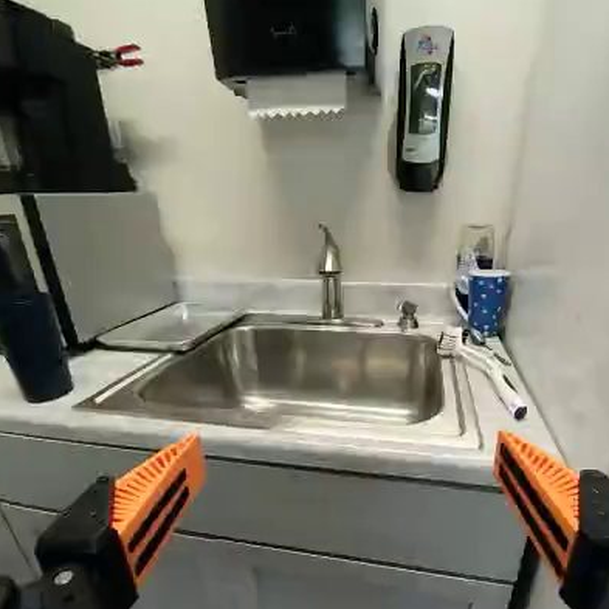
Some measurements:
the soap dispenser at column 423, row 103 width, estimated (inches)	4.1
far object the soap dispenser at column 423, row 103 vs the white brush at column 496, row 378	soap dispenser
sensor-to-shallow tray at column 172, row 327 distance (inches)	38.1
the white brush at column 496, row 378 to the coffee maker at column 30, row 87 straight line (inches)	40.7
